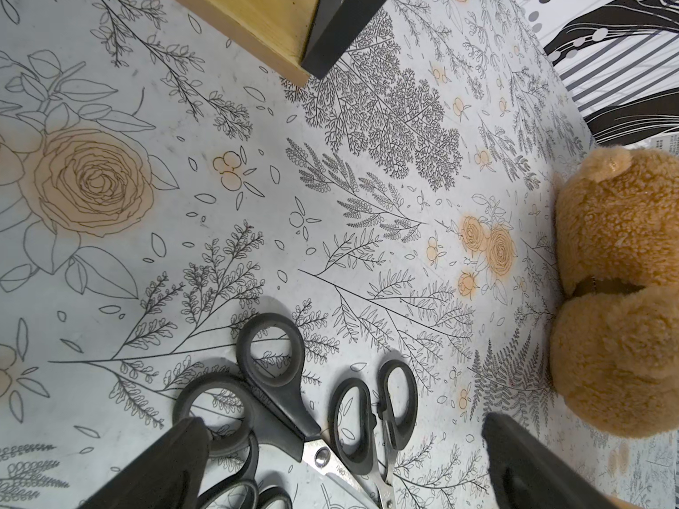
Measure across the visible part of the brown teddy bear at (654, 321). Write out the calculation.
Physical span ≈ 21.5 cm
Endpoints: (650, 435), (661, 152)
Apparent span = √((661 - 650)² + (435 - 152)²) = 283 px
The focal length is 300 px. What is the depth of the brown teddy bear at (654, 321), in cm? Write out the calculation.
Depth = focal length × physical span / apparent span = 300 × 21.5 / 283 = 22.8 cm
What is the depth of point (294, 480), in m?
0.154
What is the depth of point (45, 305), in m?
0.107
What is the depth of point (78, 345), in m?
0.111
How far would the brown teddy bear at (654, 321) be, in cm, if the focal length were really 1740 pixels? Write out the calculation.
Depth = focal length × physical span / apparent span = 1740 × 21.5 / 283 = 132.2 cm
